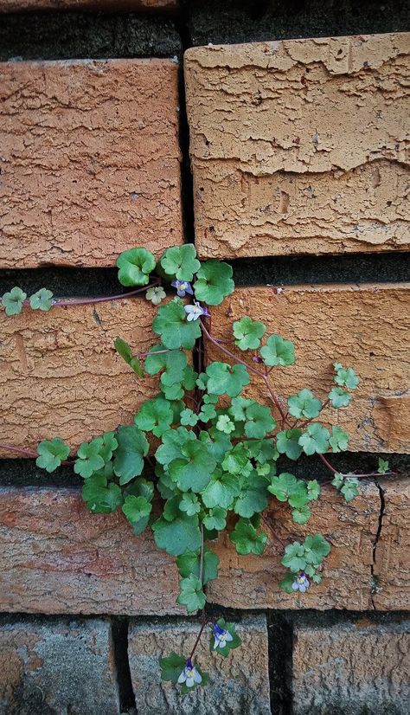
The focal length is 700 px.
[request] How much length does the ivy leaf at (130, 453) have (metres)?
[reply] 0.031 metres
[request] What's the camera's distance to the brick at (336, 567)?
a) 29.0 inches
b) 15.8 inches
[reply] b
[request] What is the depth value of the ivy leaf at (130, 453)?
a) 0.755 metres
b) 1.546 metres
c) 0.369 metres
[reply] c
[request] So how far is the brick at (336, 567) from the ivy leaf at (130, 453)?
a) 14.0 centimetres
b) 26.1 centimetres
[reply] a
